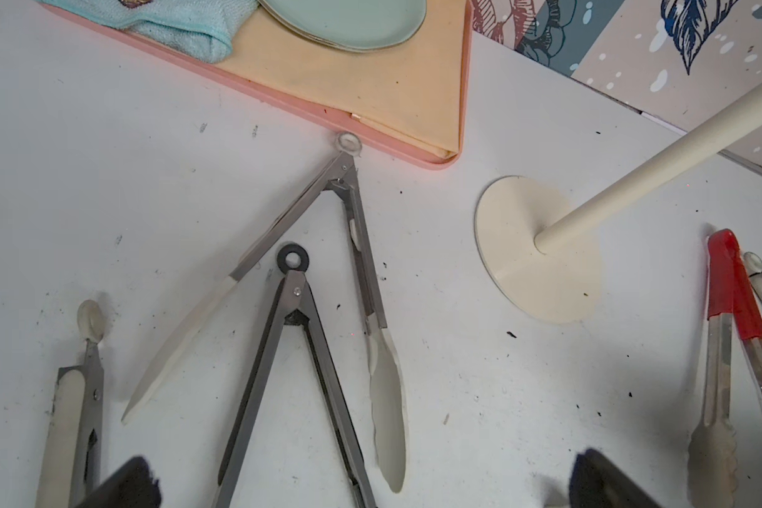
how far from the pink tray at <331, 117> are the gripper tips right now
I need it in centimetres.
30.7
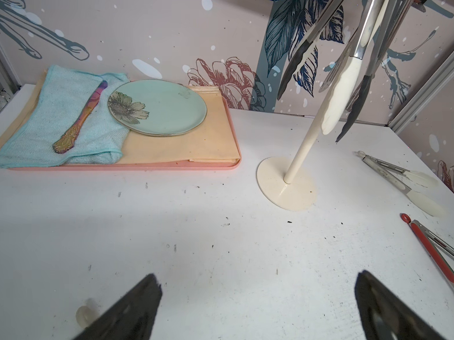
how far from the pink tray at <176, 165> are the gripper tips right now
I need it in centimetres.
31.8
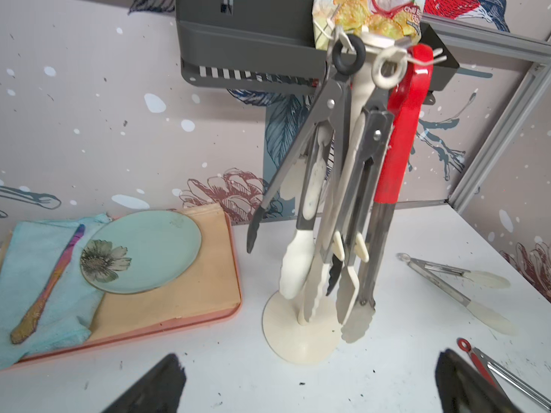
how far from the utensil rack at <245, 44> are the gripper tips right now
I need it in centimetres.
30.3
